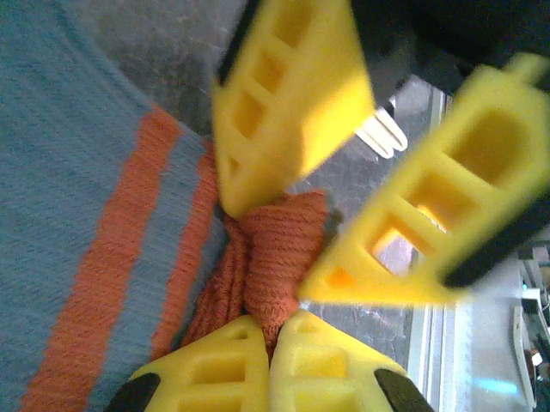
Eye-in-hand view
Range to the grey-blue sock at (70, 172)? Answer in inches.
Around 3.1 inches.
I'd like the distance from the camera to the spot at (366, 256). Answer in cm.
Around 7.1 centimeters.
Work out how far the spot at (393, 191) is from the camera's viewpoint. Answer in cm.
Around 6.7 centimeters.
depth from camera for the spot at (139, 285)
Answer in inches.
Around 3.5 inches.
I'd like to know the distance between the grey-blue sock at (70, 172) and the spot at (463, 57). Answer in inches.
Around 4.2 inches.
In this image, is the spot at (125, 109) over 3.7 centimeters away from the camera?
Yes.
